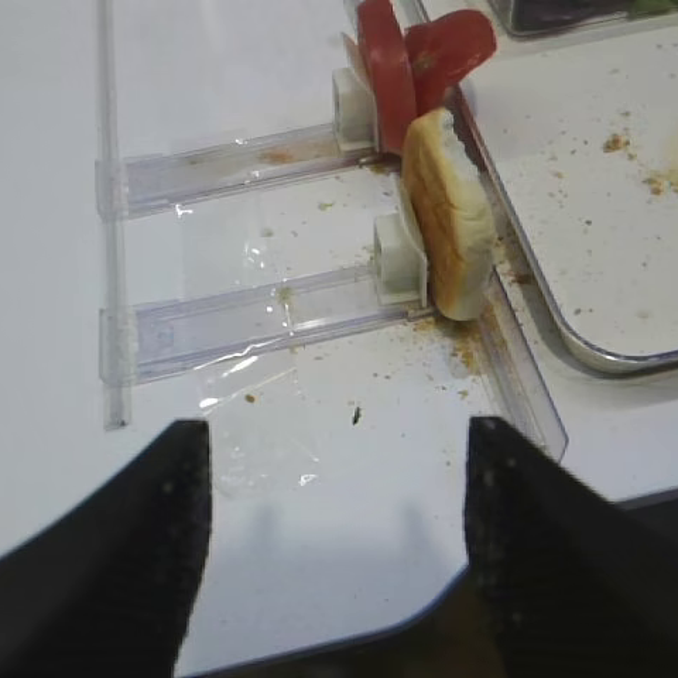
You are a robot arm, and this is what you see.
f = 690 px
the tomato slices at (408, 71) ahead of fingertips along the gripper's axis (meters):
0.236
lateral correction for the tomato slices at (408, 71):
right
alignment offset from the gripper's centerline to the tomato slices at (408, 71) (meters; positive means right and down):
0.036, -0.054
